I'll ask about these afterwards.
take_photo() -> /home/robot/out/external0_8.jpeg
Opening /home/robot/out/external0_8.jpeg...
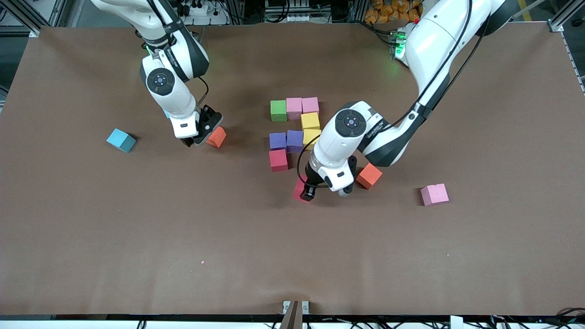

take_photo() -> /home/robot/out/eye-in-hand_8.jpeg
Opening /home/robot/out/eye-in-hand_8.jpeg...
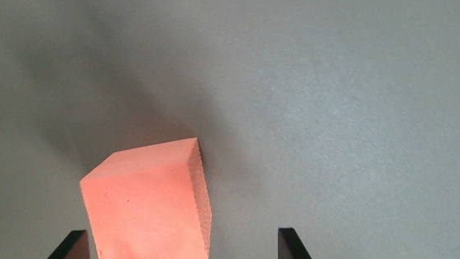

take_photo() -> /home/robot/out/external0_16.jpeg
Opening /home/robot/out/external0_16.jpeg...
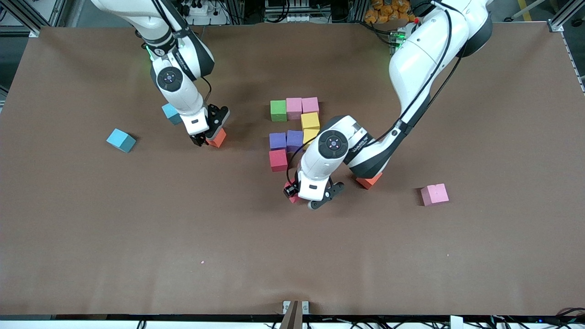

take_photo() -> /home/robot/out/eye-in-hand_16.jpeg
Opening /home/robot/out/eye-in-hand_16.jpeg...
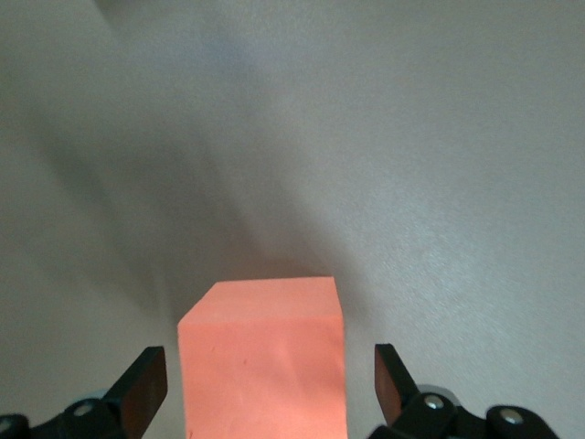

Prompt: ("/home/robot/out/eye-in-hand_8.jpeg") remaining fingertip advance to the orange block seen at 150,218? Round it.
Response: Something like 1 centimetre.

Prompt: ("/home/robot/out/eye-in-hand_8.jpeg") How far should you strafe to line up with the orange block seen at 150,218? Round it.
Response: 2 centimetres to the left, more or less.

